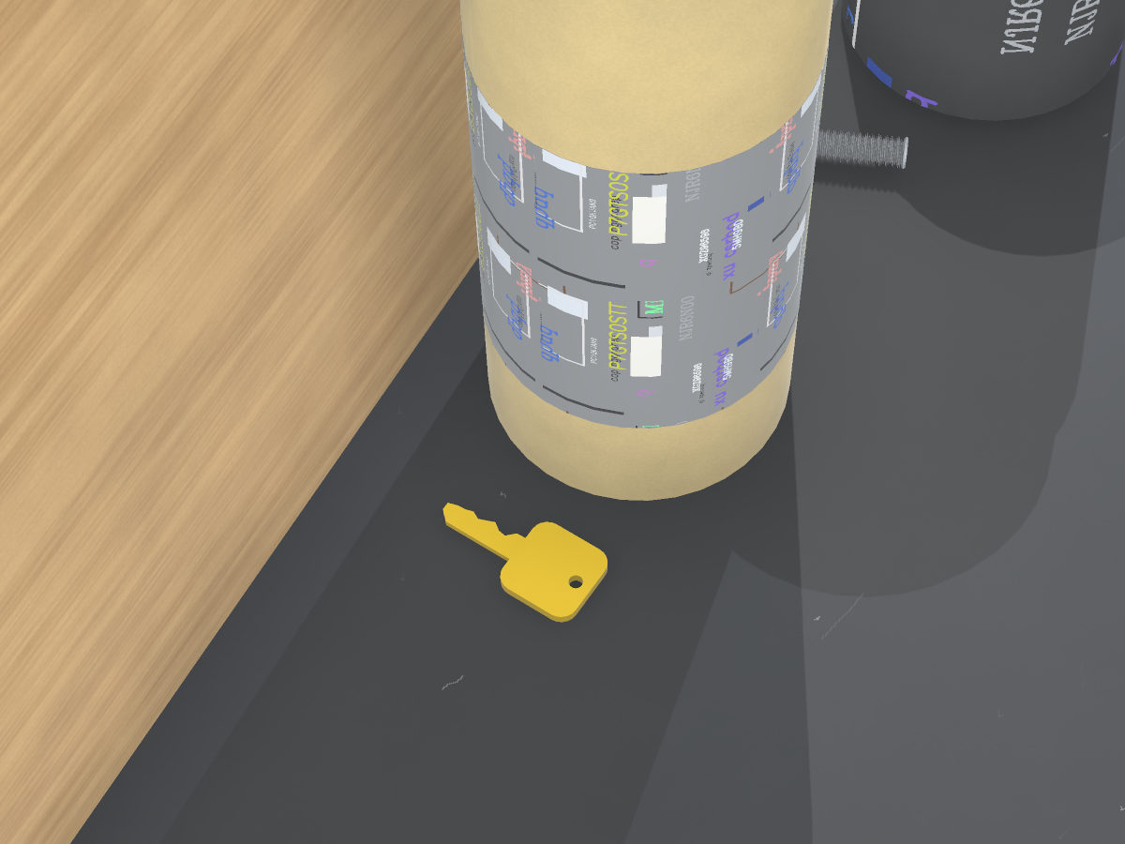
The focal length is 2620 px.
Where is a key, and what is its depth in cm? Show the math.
Pixel: (538, 563)
Edges: (443, 507), (591, 593)
Size in the image = √((591 − 443)² + (593 − 507)²) = 171 px
True size ≈ 4.9 cm
Distance from the camera = focal length × true size / size in the image = 2620 × 4.9 / 171 = 75.1 cm
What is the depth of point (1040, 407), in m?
0.754
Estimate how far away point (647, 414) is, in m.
0.699
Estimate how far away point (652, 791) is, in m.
0.695
